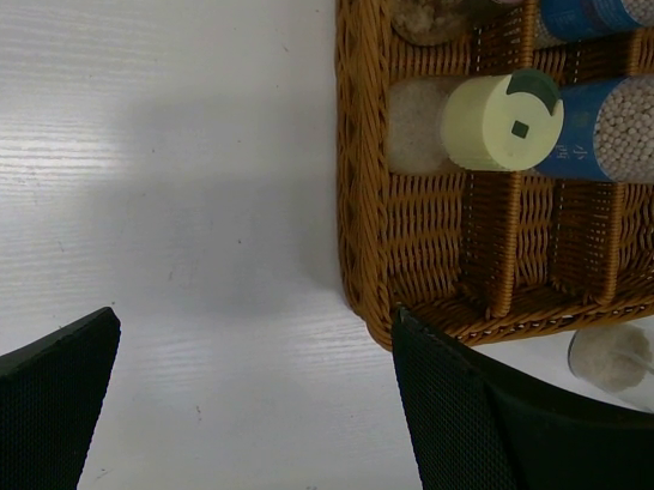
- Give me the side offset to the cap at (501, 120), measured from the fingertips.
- Probably 4.4 inches right.
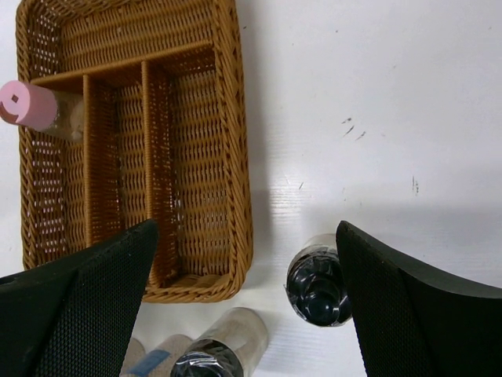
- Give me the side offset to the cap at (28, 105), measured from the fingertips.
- Probably 9.2 inches left.
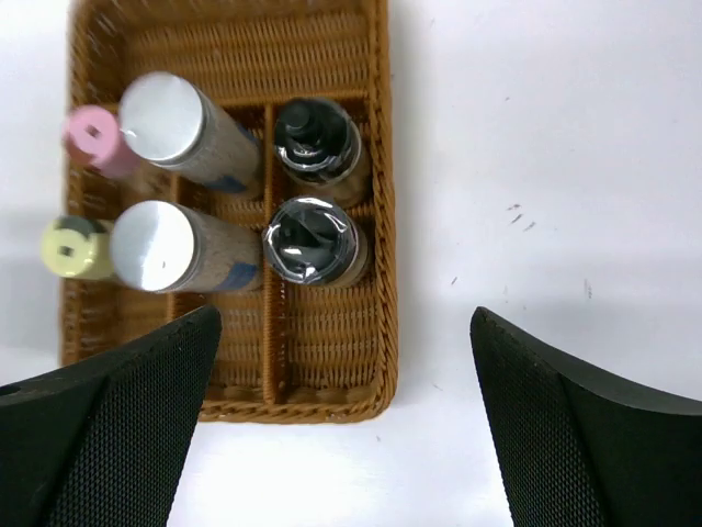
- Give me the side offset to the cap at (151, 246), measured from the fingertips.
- Probably 4.9 inches left.
